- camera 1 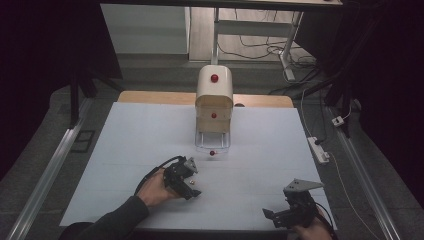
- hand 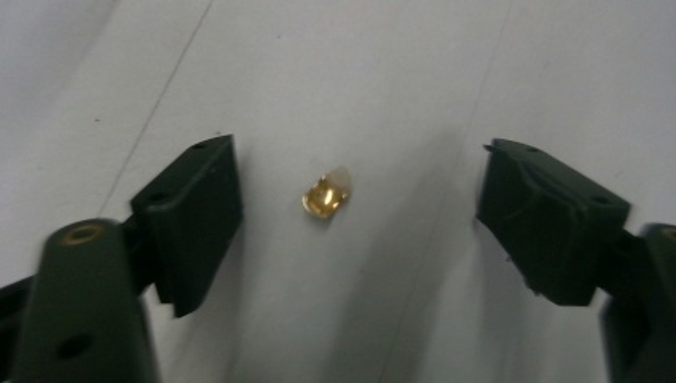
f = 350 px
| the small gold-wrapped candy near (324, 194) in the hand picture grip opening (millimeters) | 10 |
